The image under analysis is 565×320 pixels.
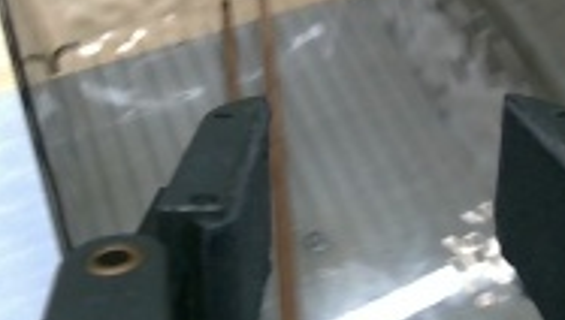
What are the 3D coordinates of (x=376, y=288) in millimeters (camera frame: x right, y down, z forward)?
(35, 46, 242)

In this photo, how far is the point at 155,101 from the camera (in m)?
0.281

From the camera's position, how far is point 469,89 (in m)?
0.248

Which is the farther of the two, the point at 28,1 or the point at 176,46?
the point at 176,46

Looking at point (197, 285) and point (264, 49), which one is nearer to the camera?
point (197, 285)

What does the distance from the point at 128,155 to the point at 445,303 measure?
0.135 metres

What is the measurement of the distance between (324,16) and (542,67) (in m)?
0.125

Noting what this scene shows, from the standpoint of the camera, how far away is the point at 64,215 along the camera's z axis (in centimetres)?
18.1

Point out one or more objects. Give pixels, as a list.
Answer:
- brown chopsticks [276, 137]

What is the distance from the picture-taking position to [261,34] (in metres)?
0.296

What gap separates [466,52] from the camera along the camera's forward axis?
0.241 metres

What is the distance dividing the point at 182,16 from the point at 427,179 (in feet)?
0.440

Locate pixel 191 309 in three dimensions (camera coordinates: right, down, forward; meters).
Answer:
(-0.010, 0.016, 0.075)

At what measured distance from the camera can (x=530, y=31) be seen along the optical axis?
0.256 metres

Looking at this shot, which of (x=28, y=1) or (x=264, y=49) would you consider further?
(x=264, y=49)

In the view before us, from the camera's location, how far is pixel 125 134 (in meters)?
0.272

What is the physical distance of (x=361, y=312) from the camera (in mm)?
238
